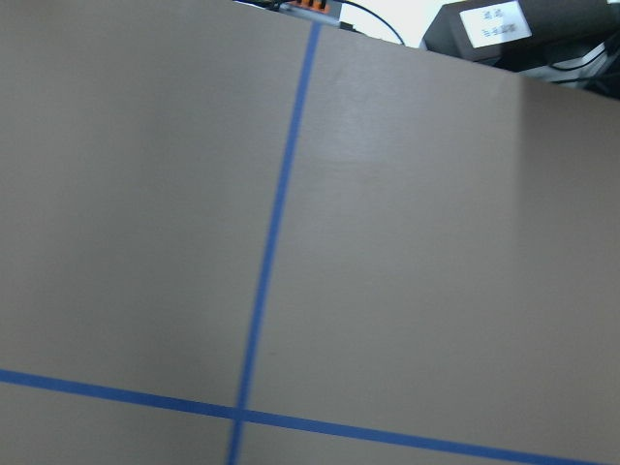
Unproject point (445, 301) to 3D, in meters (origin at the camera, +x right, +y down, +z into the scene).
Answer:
(0.128, 0.067, 0.425)

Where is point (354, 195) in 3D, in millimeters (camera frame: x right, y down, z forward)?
(42, -35, 433)

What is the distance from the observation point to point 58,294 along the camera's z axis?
39.8cm

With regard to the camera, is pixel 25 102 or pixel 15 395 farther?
pixel 25 102

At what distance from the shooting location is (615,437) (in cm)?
42.0

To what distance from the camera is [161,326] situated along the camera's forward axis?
0.402 meters

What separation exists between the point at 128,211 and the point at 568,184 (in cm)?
43.0

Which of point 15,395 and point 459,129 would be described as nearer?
point 15,395

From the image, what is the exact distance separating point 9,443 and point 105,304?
0.138m

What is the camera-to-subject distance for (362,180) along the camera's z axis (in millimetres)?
435

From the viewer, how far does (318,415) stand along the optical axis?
40.3cm

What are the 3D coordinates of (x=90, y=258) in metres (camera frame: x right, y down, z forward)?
(-0.199, 0.025, 0.404)

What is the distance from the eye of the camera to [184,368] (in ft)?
1.307

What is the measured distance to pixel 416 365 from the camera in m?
0.415

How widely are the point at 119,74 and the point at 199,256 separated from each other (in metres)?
0.192

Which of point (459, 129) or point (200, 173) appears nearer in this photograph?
point (200, 173)

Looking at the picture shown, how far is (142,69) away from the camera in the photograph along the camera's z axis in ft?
1.414

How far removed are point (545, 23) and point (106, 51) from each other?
44.7 centimetres

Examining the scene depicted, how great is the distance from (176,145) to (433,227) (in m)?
0.259

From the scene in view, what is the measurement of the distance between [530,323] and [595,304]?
7.0 centimetres

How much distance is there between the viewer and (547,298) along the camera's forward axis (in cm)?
43.1
